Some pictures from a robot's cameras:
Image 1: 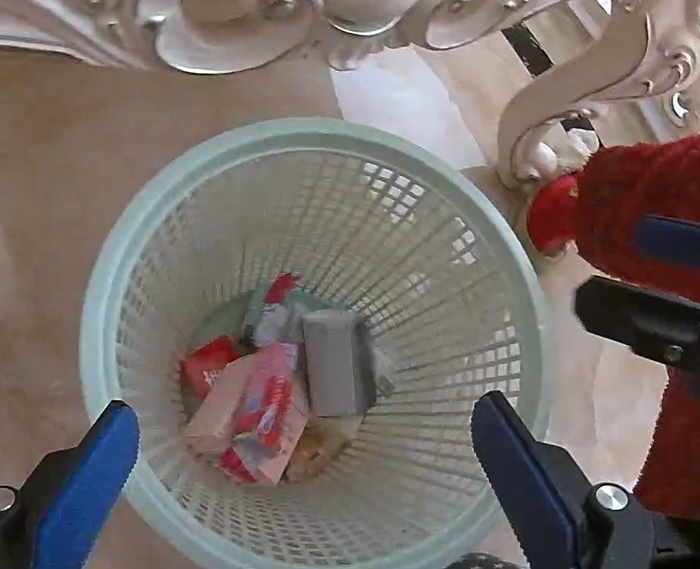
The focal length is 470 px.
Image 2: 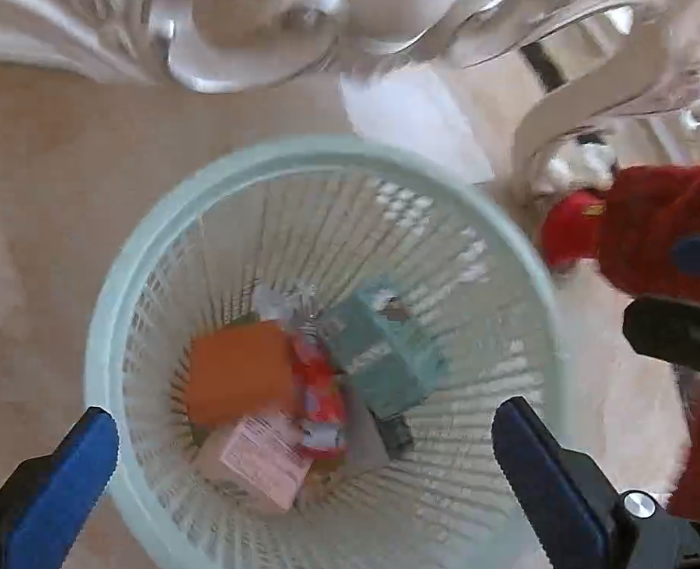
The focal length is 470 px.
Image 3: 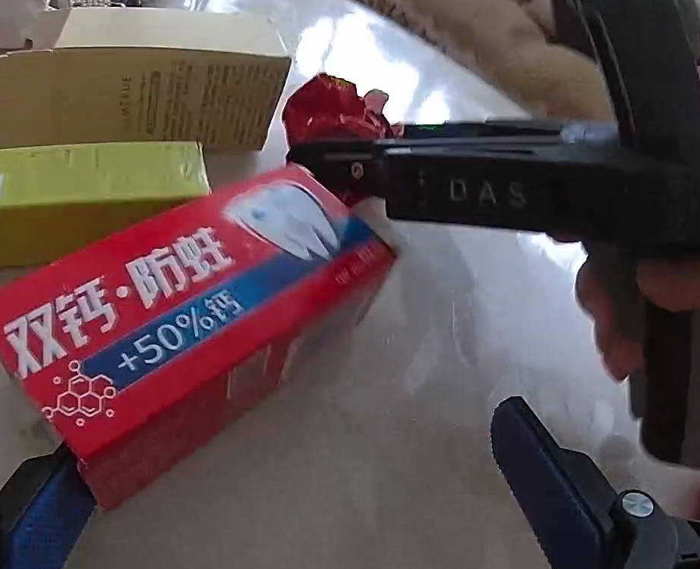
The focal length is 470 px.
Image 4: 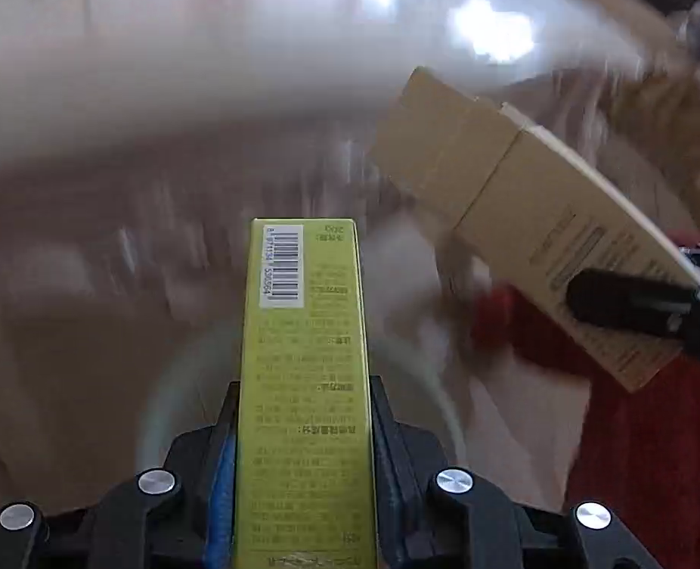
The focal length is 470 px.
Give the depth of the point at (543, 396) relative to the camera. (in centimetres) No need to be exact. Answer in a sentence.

Measured from the camera, the point at (543, 396) is 68 centimetres away.

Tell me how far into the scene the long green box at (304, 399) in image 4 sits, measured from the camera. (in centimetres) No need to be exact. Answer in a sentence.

By my estimate, the long green box at (304, 399) in image 4 is 9 centimetres from the camera.

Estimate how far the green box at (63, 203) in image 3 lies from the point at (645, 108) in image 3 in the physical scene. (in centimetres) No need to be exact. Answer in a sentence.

A straight line from the point at (645, 108) in image 3 to the green box at (63, 203) in image 3 would be 15 centimetres long.

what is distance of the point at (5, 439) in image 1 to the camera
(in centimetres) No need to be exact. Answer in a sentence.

Relative to the camera, the point at (5, 439) in image 1 sits at a depth of 32 centimetres.

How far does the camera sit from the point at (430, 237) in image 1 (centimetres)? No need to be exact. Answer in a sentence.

The depth of the point at (430, 237) in image 1 is 30 centimetres.

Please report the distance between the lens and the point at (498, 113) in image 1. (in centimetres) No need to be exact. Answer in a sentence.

Seen from the camera, the point at (498, 113) in image 1 lies at a depth of 65 centimetres.

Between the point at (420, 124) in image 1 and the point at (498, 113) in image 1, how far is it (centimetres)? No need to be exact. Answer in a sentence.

The straight-line distance between the point at (498, 113) in image 1 and the point at (420, 124) in image 1 is 15 centimetres.

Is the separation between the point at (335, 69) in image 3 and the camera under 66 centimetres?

yes

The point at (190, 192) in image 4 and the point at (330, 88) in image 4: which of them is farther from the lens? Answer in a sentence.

As for the point at (190, 192) in image 4 and the point at (330, 88) in image 4, the farther away is the point at (190, 192) in image 4.

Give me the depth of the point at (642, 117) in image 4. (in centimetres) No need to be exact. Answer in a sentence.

The camera is separated from the point at (642, 117) in image 4 by 69 centimetres.

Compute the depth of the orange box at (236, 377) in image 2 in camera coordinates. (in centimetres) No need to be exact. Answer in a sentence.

The photo places the orange box at (236, 377) in image 2 at a depth of 29 centimetres.

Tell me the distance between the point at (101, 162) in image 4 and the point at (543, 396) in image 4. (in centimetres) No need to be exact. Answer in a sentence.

Going straight from the point at (101, 162) in image 4 to the point at (543, 396) in image 4 covers 69 centimetres.

